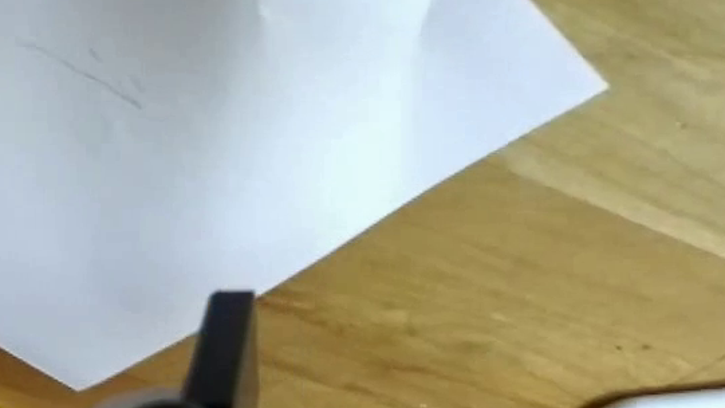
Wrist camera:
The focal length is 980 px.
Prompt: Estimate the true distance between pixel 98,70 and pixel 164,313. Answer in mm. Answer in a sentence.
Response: Measured point to point, pixel 98,70 and pixel 164,313 are 93 mm apart.

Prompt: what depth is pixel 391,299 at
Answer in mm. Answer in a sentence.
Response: The distance between the lens and pixel 391,299 is 279 mm.

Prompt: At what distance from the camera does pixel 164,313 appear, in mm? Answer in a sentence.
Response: Pixel 164,313 lies at roughly 300 mm from the camera.

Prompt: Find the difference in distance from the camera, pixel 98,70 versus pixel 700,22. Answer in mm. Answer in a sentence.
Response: Taking pixel 700,22 as the reference, pixel 98,70 is farther away by 31 mm.

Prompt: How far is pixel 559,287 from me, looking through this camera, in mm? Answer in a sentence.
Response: Pixel 559,287 is at a depth of 267 mm.

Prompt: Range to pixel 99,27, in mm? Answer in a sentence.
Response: Pixel 99,27 lies at roughly 225 mm from the camera.

